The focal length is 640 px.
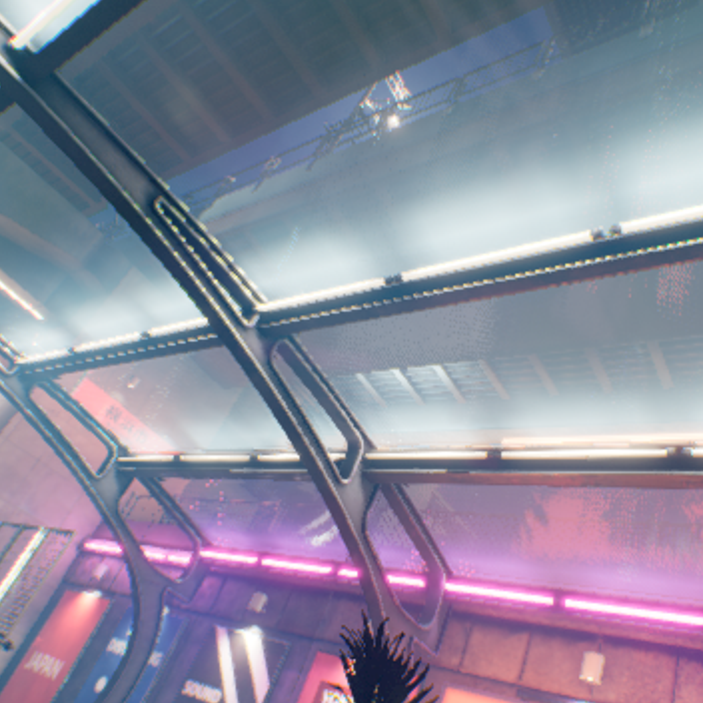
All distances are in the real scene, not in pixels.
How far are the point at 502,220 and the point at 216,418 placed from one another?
1435cm

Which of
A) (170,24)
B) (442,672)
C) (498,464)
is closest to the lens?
(498,464)

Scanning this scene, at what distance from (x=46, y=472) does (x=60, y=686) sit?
6.69 meters

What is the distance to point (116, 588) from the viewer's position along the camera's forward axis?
1852 cm

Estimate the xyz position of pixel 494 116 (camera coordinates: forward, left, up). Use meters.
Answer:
(15.74, -3.47, 5.52)

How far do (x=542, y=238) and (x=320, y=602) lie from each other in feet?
33.8

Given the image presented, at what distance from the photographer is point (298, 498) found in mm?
31071

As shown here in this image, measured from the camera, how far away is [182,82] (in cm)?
1719

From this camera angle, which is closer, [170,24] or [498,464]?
[498,464]

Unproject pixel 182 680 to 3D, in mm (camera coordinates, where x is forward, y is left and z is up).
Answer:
(14562, 3936, -7756)

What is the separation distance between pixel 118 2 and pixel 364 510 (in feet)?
23.0

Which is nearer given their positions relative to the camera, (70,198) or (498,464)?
(498,464)

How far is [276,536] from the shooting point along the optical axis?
53.2 feet

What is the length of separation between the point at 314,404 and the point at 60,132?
20637 millimetres

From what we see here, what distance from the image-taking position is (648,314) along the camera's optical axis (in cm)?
1492

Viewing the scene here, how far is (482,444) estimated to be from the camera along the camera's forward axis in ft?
72.3

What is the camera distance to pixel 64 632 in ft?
60.0

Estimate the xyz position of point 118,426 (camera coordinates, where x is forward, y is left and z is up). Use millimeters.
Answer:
(22613, 8026, -2725)

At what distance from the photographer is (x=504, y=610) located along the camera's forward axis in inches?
433

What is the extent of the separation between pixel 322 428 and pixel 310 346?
5.99 m

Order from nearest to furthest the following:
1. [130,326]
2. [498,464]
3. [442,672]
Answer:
[498,464] < [442,672] < [130,326]

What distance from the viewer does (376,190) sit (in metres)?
17.4

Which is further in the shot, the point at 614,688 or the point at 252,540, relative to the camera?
the point at 252,540
